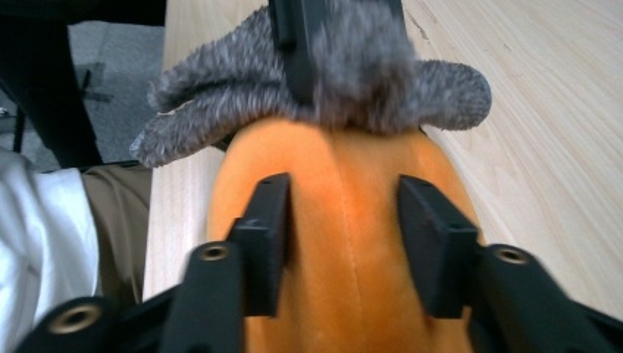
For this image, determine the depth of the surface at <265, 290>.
roughly 7.2 cm
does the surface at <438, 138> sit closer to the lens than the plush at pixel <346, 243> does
no
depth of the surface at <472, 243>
roughly 7.0 cm
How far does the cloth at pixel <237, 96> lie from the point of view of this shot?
roughly 11.8 cm
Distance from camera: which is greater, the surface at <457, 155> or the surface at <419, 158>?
the surface at <457, 155>
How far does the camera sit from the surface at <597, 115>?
roughly 28.0 cm
